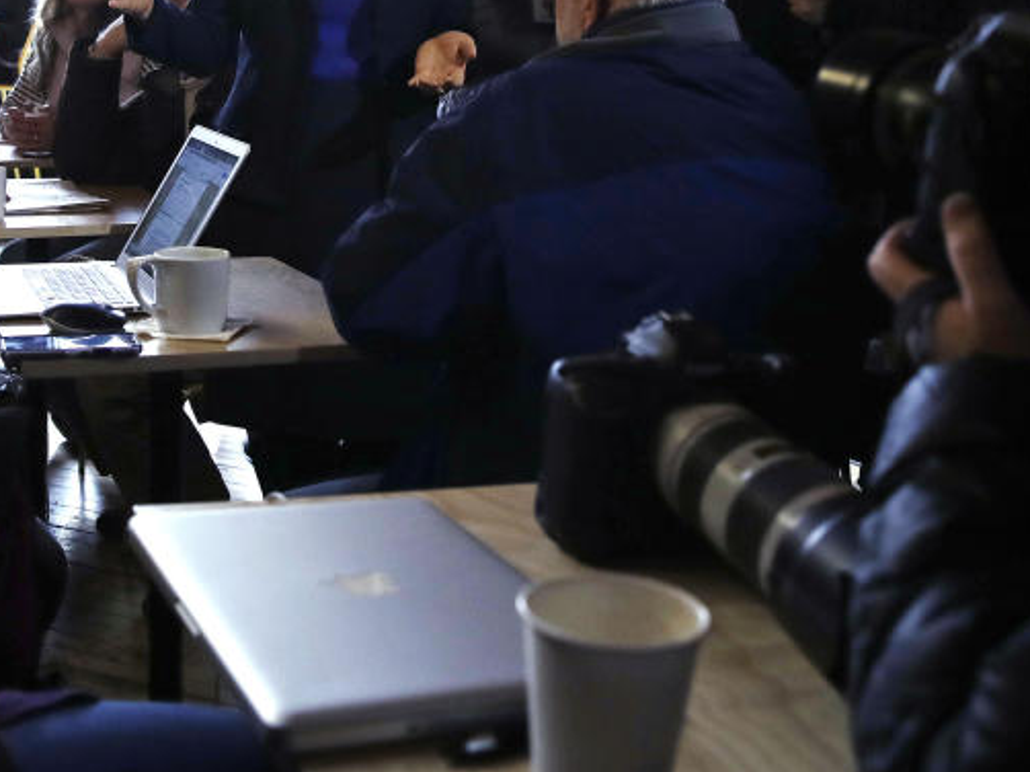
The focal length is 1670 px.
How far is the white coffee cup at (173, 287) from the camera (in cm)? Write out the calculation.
Edges: (129, 279), (232, 279)
Physical size ≈ 12.1 cm
Apparent size = 232 - 129 = 103 px
Depth = focal length · physical size / apparent size = 1670 · 12.1 / 103 = 196.2 cm
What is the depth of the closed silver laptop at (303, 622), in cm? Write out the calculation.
Edges: (165, 593), (522, 575)
Physical size ≈ 20.8 cm
Apparent size = √((522 - 165)² + (593 - 575)²) = 357 px
Depth = focal length · physical size / apparent size = 1670 · 20.8 / 357 = 97.3 cm
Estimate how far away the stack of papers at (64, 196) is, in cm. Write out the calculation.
Edges: (6, 199), (109, 198)
Physical size ≈ 20.1 cm
Apparent size = √((109 - 6)² + (199 - 198)²) = 103 px
Depth = focal length · physical size / apparent size = 1670 · 20.1 / 103 = 325.9 cm
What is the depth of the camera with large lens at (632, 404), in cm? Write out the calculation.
Edges: (694, 319), (581, 562)
Physical size ≈ 17.4 cm
Apparent size = √((694 - 581)² + (562 - 319)²) = 268 px
Depth = focal length · physical size / apparent size = 1670 · 17.4 / 268 = 108.4 cm
